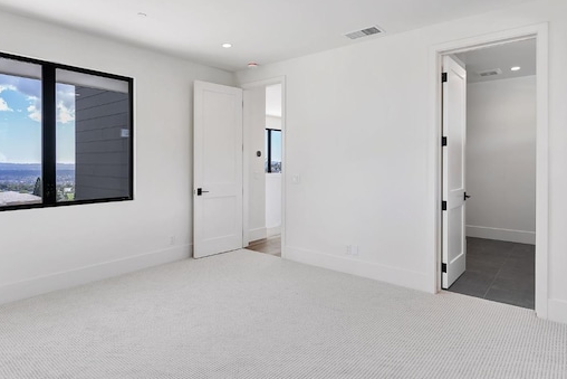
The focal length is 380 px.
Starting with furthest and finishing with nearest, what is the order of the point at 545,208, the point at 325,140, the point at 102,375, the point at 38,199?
the point at 325,140 > the point at 38,199 > the point at 545,208 > the point at 102,375

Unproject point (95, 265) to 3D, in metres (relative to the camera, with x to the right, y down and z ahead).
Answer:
(-2.06, 0.83, 4.13)

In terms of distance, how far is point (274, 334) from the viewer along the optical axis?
282cm

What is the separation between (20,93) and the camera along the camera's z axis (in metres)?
3.60

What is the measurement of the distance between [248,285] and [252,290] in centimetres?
15

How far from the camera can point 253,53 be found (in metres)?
4.68

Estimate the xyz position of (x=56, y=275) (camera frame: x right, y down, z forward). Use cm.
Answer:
(-229, 87, 380)

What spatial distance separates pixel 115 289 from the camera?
385 cm

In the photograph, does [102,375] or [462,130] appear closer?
[102,375]

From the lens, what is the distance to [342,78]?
175 inches

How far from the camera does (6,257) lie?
346cm

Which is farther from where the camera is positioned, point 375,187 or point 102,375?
point 375,187

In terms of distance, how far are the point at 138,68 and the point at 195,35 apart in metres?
0.92

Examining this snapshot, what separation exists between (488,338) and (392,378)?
101 centimetres

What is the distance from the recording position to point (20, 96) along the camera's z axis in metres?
3.60

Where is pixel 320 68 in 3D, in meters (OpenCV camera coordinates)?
(0.45, -1.45, 4.63)

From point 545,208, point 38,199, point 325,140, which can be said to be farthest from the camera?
point 325,140

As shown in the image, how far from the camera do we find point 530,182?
615 cm

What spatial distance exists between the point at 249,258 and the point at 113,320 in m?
2.22

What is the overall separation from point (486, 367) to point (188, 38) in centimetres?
400

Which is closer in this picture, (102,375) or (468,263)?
(102,375)

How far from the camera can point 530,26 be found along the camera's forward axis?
3.21 meters

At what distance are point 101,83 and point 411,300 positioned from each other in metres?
3.96
